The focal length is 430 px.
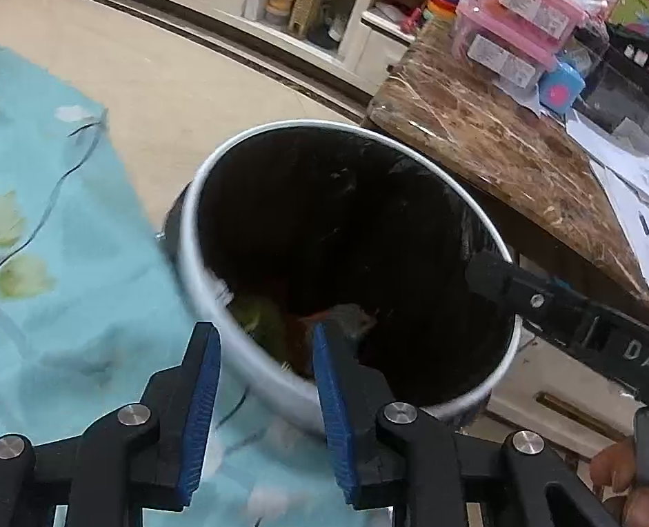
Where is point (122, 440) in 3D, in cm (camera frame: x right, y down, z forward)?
(-3.5, 3.3, 6.8)

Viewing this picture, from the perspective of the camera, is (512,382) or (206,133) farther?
(206,133)

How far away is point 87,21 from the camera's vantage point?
1.098 meters

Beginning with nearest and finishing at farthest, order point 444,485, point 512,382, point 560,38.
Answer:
point 444,485 < point 560,38 < point 512,382

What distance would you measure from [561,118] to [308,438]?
0.705 metres

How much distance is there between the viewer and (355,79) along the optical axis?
1.133 m

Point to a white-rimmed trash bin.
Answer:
(191, 203)

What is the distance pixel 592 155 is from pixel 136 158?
2.768ft

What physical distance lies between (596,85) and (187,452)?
3.108ft

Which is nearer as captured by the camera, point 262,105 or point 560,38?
point 560,38

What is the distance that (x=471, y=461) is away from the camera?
0.071 meters

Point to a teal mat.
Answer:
(67, 279)

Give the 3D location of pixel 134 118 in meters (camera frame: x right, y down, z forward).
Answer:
(-0.428, -0.328, 0.883)

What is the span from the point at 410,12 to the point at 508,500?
47.15 inches

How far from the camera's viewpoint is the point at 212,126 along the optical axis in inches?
37.60

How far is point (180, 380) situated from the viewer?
8.9cm

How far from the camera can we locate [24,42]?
3.058ft

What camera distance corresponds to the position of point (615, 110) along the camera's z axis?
73.3 centimetres

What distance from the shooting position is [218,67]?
44.39 inches
